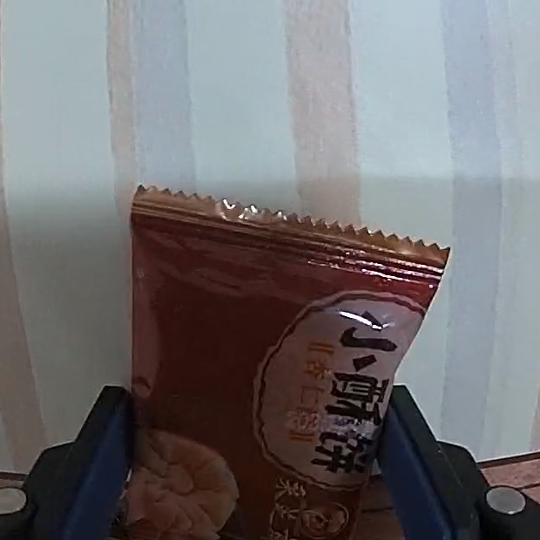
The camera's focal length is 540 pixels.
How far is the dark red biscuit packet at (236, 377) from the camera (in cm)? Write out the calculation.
Actual size ≈ 5.6 cm
Edge pixels: (132, 356), (380, 406)
Apparent size = √((380 - 132)² + (406 - 356)²) = 253 px
Distance = focal length · actual size / apparent size = 540 · 5.6 / 253 = 12.0 cm
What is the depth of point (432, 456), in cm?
9.7
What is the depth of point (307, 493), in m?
0.121
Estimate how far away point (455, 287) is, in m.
0.117
